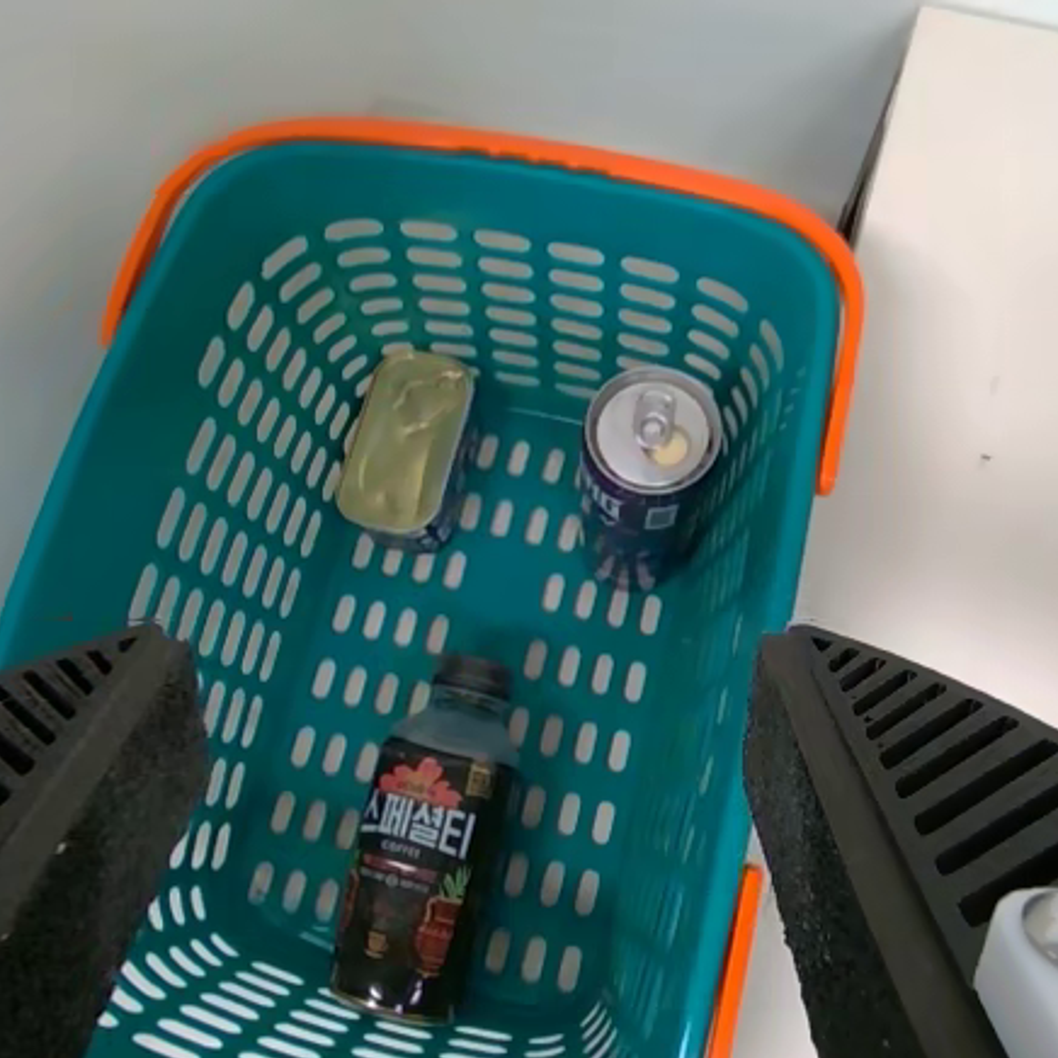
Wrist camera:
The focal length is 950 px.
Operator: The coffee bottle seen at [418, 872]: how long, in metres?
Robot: 0.158 metres.
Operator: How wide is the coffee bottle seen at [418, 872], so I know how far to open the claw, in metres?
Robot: 0.061 metres.
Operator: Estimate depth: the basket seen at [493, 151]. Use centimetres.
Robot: 37.9 centimetres.
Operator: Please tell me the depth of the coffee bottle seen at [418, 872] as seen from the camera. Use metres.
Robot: 0.413 metres.
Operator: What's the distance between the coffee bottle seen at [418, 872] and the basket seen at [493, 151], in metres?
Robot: 0.304 metres.
